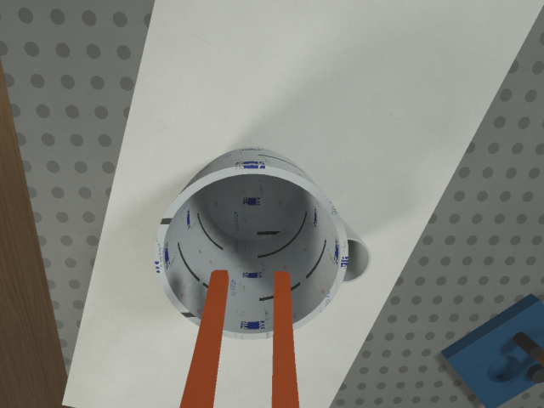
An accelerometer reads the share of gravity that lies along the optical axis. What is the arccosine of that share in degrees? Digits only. 18
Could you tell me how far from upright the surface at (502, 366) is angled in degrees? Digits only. 90
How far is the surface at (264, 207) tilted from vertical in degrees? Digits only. 90
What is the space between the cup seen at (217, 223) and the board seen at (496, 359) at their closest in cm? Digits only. 20.7
